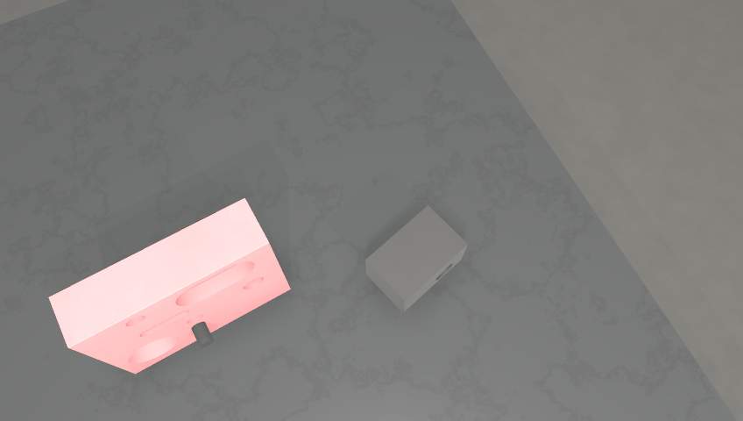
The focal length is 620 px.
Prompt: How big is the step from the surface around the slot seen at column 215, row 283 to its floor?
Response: 16 mm

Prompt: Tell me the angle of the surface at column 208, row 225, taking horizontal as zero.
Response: 0°

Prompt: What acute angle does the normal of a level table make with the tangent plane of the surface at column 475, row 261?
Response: 90°

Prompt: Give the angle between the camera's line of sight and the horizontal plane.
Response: 67°

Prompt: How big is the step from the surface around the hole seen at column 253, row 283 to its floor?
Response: 4 mm

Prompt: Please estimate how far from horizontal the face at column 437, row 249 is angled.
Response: 0°

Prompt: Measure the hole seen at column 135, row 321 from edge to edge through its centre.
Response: 18 mm

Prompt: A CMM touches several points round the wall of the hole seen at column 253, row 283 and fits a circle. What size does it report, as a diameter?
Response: 23 mm

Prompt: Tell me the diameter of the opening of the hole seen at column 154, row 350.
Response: 54 mm

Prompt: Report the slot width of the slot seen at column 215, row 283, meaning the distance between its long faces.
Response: 45 mm

